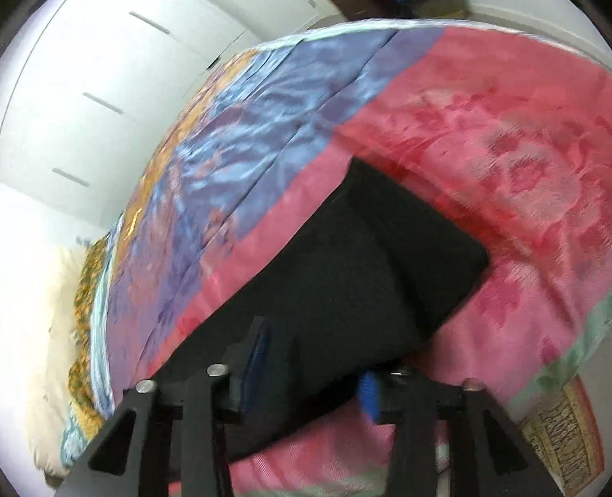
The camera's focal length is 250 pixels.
Determine whether the pants at (x=364, y=273) or the point at (x=151, y=242) is closer to the camera.
=> the pants at (x=364, y=273)
Report the depth value at the point at (x=486, y=129).
=> 10.4 cm
How far off is the point at (x=124, y=310) from whoever took this picture?
=> 56.9 cm
What's the depth of the point at (x=434, y=225) in this frame?
=> 11.8 cm
Which is the far one, the point at (x=489, y=133) or the point at (x=272, y=71)?
=> the point at (x=272, y=71)
depth of the point at (x=217, y=71)
=> 102.8 cm
Please give distance of the pants at (x=364, y=273) from the point at (x=151, y=242).
=> 54.7 cm
how far is it the point at (x=272, y=71) to the point at (x=489, y=133)
=> 42.2 cm
